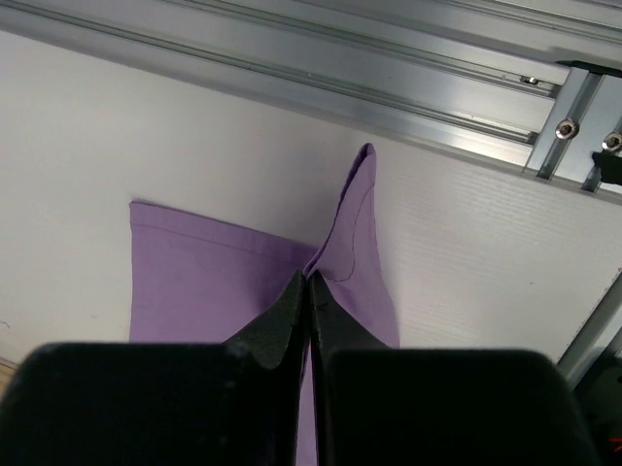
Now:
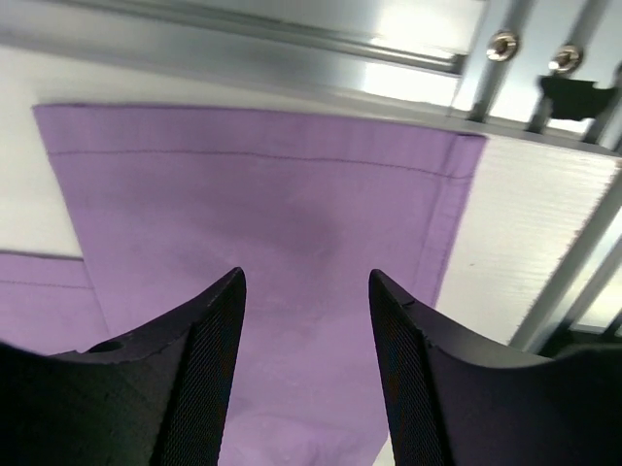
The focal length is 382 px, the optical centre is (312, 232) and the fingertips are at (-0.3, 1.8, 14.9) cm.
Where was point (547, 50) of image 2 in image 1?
[600, 135]
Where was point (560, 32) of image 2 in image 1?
[609, 124]
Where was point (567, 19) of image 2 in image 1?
[614, 116]
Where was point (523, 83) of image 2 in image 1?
[580, 155]
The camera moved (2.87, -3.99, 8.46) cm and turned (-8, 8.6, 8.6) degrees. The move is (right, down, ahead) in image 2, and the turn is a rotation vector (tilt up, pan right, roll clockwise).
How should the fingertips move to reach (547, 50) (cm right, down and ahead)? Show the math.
Match in image 1: (600, 135)
Lens distortion: small
Without the rotation = (600, 135) rotated by (8, -8.6, -8.6) degrees = (510, 51)
Shift in x = 510 - 547 = -37 px
Pixels from centre = 510 - 312 = 198 px
Depth = (focal length * move right - pixels from centre * move ahead) / shift = (382 * 2.87 - 198 * 8.46) / (-37) = (1096.34 - 1675.08) / (-37) = -578.74 / (-37) = 15.6 cm
Right of the camera ~ 9.7 cm
Down from the camera ~ -7.6 cm
Offset = (right, down, depth) - fingertips = (9.7, -7.6, 15.6) - (-0.3, 1.8, 14.9) = (10.0, -9.4, 0.7) cm
Between the fingers? no
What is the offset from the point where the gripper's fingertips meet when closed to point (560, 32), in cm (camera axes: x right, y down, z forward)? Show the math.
Match in image 1: (609, 124)
Lens distortion: small
Without the rotation = (609, 124) rotated by (8, -8.6, -8.6) degrees = (518, 39)
Shift in x = 518 - 560 = -42 px
Pixels from centre = 518 - 312 = 206 px
Depth = (focal length * move right - pixels from centre * move ahead) / shift = (382 * 2.87 - 206 * 8.46) / (-42) = (1096.34 - 1742.76) / (-42) = -646.42 / (-42) = 15.4 cm
Right of the camera ~ 10.1 cm
Down from the camera ~ -8.2 cm
Offset = (right, down, depth) - fingertips = (10.1, -8.2, 15.4) - (-0.3, 1.8, 14.9) = (10.4, -10.0, 0.5) cm
Between the fingers? no
